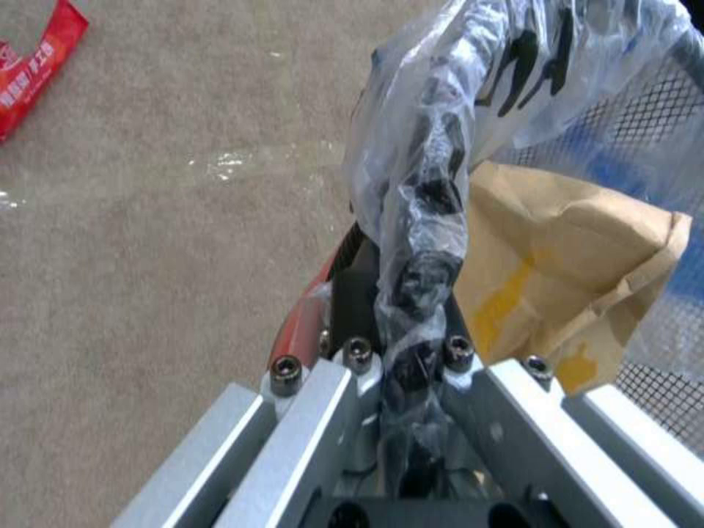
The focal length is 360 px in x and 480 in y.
Question: I want to know how far point 169,361 is from the camera. I need it in millimetres. Say it as you would aloud.
Answer: Four hundred forty millimetres

Question: From the camera, how far is point 123,240? I need it in millimetres. Say it as you would aloud.
Answer: Four hundred sixty-six millimetres

Question: i need the depth for point 72,279
I need it in millimetres. Say it as you would aloud.
Answer: Four hundred twenty-nine millimetres

Question: How big is the depth gap between point 287,105 and point 571,249? I need it in millimetres. Say it as you would aloud.
Answer: Five hundred six millimetres

Question: Please estimate how far point 123,240 lies from point 287,105. I need it in millimetres. Say it as you would aloud.
Answer: Three hundred twenty-four millimetres

Question: please estimate depth for point 598,334
I need it in millimetres. Say it as you would aloud.
Answer: One hundred forty-nine millimetres

Question: Using depth, how far is point 364,180 from point 72,279? I need it in millimetres. Say it as you would aloud.
Answer: Four hundred fifty-six millimetres

